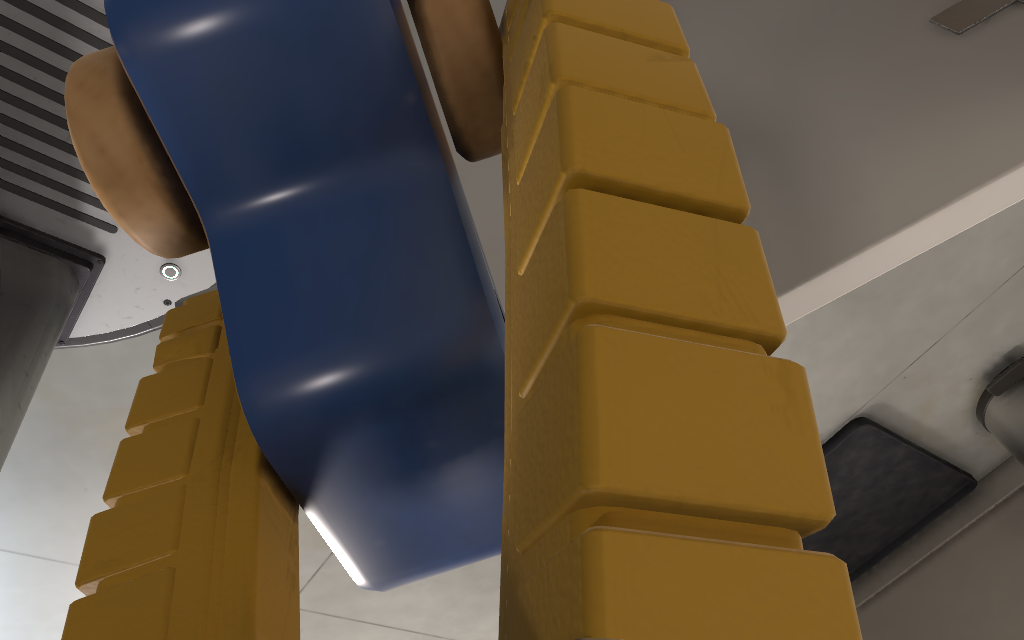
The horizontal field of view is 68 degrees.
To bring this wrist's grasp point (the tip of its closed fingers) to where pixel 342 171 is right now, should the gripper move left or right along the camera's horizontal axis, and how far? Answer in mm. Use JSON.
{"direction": "left", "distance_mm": 18}

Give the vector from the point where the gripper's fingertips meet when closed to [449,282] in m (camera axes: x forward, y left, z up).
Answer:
(-0.039, 0.003, -0.006)

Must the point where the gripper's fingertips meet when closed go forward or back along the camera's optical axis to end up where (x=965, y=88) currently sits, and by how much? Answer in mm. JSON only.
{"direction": "forward", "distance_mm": 180}

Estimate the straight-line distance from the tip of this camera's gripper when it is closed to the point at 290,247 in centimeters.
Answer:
4.3

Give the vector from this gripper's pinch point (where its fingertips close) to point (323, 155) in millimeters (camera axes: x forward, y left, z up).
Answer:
(-34, 21, 12)

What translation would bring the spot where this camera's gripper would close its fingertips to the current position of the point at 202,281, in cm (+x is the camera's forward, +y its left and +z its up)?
(69.7, 33.6, 3.2)

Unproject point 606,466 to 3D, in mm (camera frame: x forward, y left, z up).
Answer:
(44, -6, -9)

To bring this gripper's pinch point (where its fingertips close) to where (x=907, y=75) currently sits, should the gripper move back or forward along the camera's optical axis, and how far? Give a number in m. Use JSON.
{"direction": "forward", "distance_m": 0.204}

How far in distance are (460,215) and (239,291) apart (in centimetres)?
3.2

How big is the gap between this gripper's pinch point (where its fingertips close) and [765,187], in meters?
0.24

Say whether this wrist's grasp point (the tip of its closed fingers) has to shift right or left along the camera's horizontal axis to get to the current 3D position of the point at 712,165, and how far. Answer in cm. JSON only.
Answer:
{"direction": "right", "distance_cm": 2.3}

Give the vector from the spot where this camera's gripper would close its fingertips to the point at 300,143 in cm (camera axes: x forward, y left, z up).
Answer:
(-3.5, 2.4, 1.4)

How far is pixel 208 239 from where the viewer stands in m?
0.11

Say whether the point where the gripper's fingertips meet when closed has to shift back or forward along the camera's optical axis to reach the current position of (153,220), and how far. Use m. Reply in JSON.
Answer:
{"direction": "back", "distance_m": 0.030}

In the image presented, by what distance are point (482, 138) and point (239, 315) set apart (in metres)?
0.04

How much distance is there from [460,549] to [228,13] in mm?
86

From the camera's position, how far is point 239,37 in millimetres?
98

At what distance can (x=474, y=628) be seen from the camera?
1.82m

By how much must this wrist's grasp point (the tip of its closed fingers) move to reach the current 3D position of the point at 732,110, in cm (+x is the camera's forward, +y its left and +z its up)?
(25.2, -12.0, 9.8)

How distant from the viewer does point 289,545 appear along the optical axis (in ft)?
0.35
